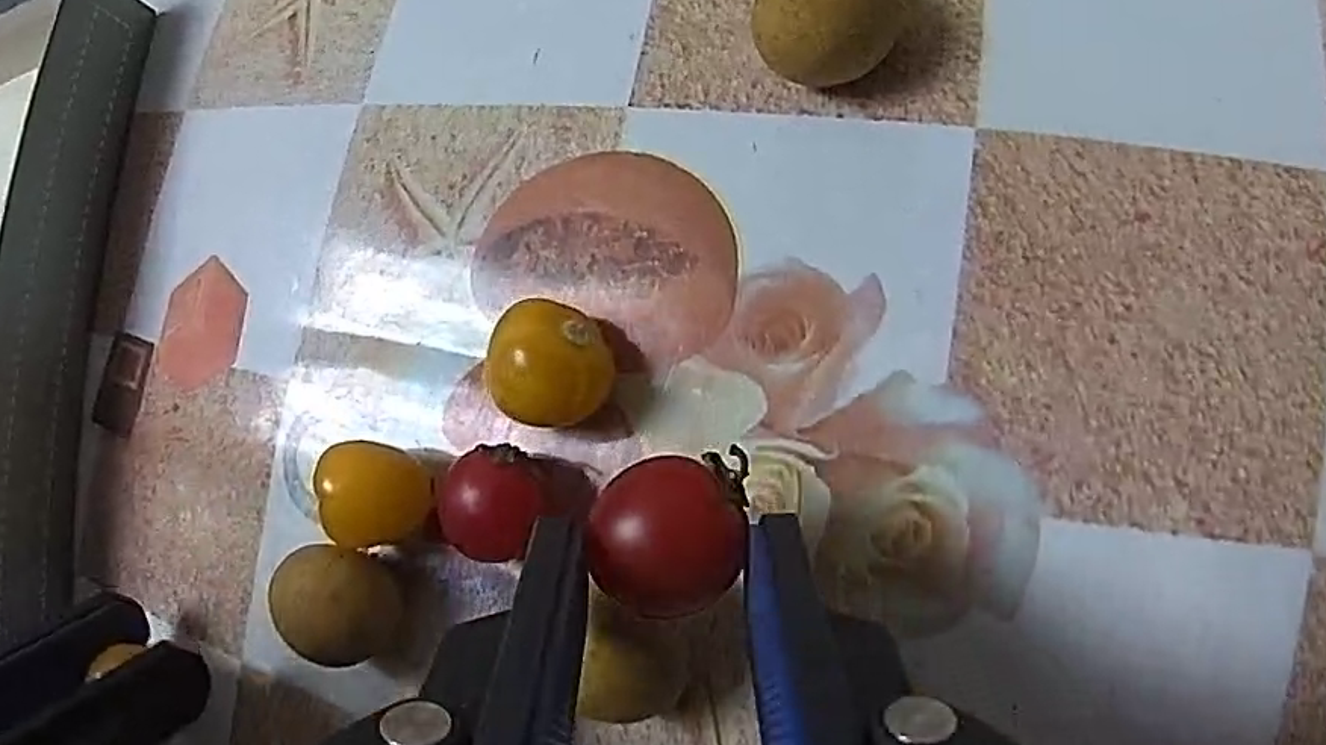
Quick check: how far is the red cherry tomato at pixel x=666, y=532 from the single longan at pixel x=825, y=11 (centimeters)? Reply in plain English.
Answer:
Roughly 8.7cm in a straight line.
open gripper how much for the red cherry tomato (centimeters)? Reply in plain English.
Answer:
Probably around 2.1cm.
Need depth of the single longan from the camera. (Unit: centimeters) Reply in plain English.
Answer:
The single longan sits about 14.6cm away.
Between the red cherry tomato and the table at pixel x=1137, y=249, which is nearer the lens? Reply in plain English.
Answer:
The nearer one is the red cherry tomato.
